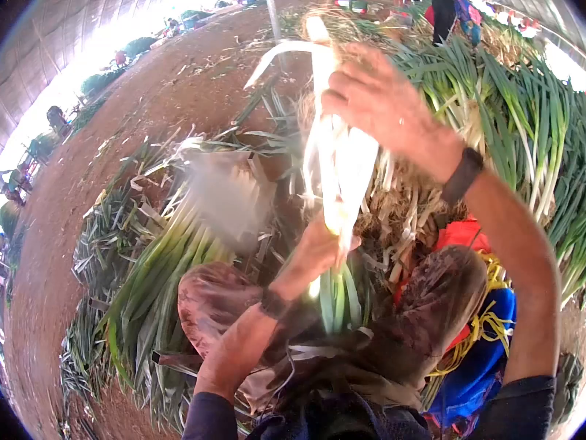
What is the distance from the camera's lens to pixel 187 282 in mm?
398

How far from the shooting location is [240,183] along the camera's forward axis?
772 millimetres

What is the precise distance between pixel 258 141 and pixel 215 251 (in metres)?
0.827

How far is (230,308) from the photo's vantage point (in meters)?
0.402

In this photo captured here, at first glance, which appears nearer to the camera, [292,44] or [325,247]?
[292,44]

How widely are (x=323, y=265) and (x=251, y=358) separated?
18.9 cm

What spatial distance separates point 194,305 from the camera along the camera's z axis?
0.388 meters

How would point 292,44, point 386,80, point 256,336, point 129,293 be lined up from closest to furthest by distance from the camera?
1. point 386,80
2. point 292,44
3. point 256,336
4. point 129,293

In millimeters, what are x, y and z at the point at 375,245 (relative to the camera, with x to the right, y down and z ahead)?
(304, 94, 792)

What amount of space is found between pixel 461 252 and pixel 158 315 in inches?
27.45

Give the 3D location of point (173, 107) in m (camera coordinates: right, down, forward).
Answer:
(-1.192, -1.111, 1.793)

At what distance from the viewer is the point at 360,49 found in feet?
0.577

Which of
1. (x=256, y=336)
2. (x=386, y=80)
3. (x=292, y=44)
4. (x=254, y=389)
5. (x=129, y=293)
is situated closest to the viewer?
(x=386, y=80)

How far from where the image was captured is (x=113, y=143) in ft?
6.242

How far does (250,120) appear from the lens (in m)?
1.365

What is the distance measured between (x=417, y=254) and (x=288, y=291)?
25.80 inches

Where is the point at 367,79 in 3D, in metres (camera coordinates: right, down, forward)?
(0.073, -0.143, 0.187)

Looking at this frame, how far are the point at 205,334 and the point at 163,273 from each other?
0.859 ft

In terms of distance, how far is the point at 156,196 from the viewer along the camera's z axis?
1261 mm

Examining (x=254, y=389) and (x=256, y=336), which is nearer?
(x=256, y=336)

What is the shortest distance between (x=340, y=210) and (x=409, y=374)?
0.396 metres

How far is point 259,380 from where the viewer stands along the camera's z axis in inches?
15.52
